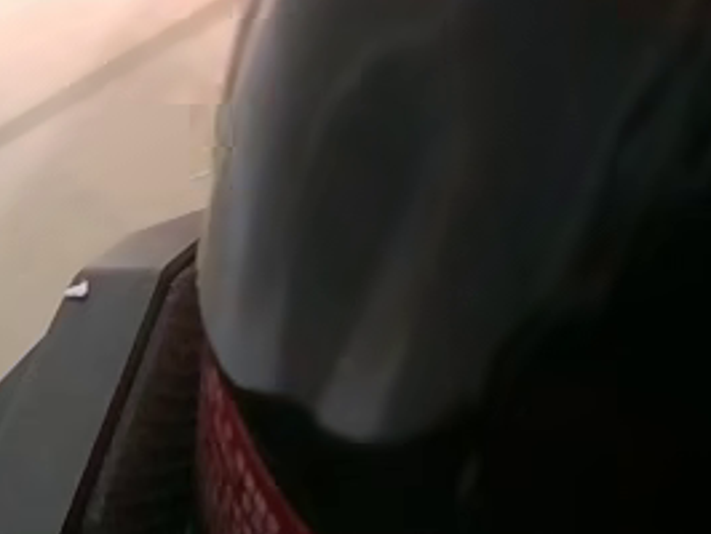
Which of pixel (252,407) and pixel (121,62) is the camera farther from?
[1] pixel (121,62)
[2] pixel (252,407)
1
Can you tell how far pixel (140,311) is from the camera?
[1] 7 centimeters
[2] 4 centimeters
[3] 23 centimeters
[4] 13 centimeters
1
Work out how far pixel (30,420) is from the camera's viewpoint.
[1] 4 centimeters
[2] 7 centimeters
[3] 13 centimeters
2
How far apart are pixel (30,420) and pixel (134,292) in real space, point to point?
1 centimeter
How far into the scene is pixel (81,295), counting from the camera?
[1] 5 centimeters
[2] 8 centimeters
2
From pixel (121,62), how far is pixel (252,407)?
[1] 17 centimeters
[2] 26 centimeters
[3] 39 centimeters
1
